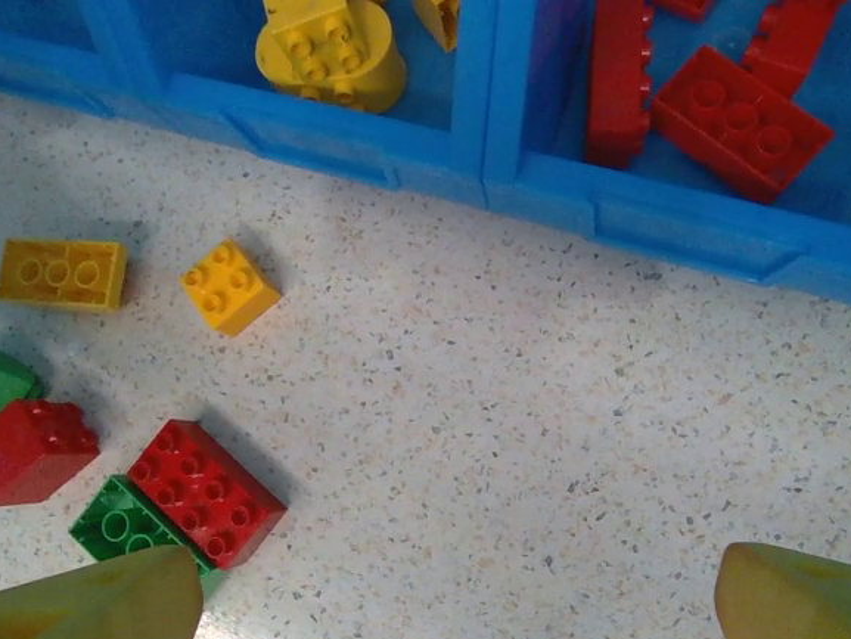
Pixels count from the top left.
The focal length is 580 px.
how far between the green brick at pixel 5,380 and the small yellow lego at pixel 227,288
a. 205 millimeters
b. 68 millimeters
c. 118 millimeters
c
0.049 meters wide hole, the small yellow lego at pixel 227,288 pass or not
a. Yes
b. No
a
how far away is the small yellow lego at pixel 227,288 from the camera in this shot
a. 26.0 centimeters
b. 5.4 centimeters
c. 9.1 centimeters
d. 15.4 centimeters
a
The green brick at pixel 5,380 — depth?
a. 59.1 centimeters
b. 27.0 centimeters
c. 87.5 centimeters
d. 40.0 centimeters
b
